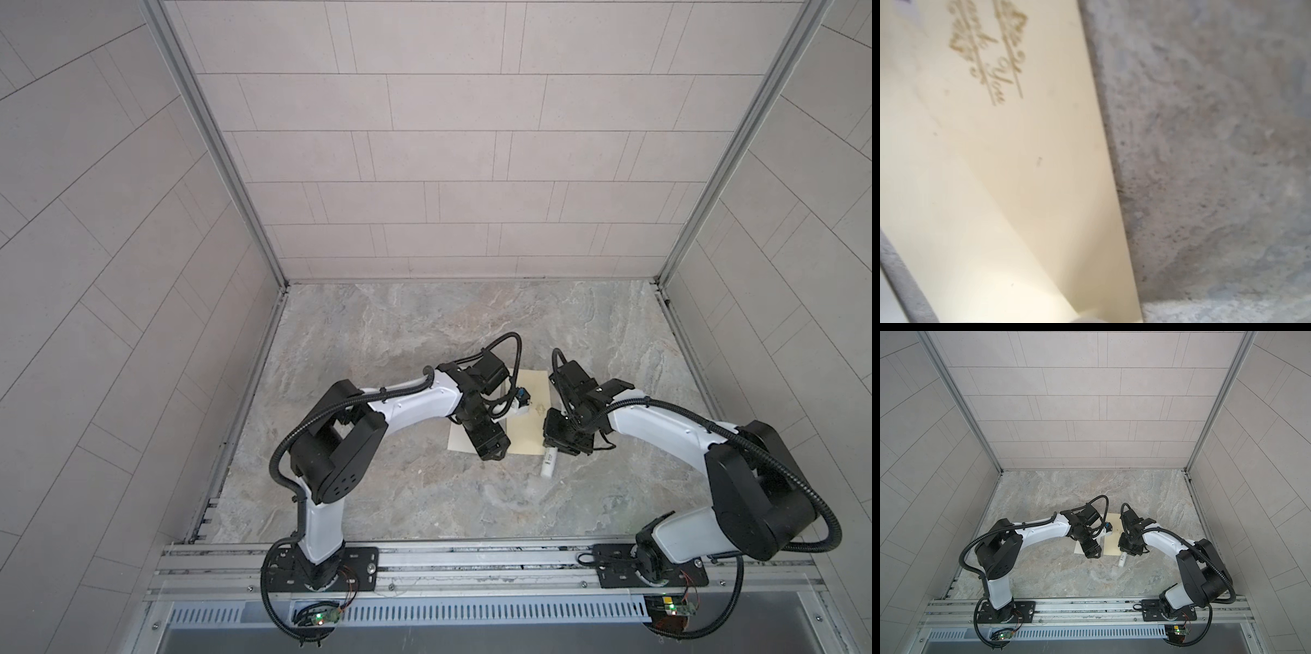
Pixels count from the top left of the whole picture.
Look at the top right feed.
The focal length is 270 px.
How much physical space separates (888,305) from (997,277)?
8.6cm

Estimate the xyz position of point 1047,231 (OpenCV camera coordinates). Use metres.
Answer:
(-0.018, 0.025, 0.099)

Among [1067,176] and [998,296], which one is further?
[998,296]

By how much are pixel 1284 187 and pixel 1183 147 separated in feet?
0.098

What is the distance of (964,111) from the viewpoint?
0.090 metres

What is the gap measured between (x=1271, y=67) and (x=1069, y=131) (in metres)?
0.054

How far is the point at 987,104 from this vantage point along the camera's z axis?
0.087 m

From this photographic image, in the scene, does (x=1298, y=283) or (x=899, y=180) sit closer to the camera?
(x=1298, y=283)

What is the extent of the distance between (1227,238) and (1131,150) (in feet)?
0.135

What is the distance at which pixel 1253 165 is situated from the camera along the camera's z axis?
79 mm

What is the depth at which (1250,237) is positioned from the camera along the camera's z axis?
0.281 ft

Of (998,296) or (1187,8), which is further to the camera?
(998,296)

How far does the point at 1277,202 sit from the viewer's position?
0.265 feet

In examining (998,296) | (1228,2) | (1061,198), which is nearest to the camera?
(1228,2)

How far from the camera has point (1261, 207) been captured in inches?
3.24

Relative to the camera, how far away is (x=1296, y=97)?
0.237ft

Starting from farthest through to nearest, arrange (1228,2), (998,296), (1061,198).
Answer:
(998,296) > (1061,198) > (1228,2)

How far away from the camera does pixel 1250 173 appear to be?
8.0cm

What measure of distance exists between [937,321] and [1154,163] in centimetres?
14.5

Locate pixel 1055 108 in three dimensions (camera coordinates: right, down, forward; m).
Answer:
(-0.012, -0.014, 0.083)

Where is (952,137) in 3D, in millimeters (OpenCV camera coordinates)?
(-50, -7, 94)

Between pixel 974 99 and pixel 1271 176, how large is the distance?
0.091m

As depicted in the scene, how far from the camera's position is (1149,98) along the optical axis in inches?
3.14
